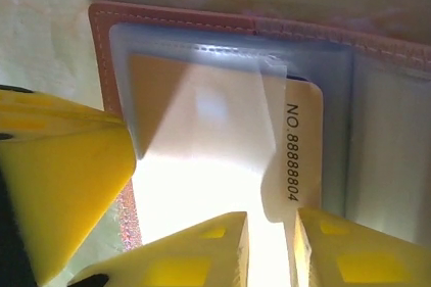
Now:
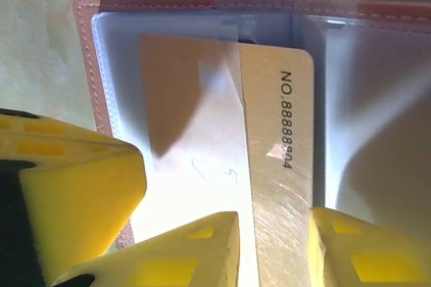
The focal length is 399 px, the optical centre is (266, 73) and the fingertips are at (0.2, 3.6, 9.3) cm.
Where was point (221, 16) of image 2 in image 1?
[263, 43]
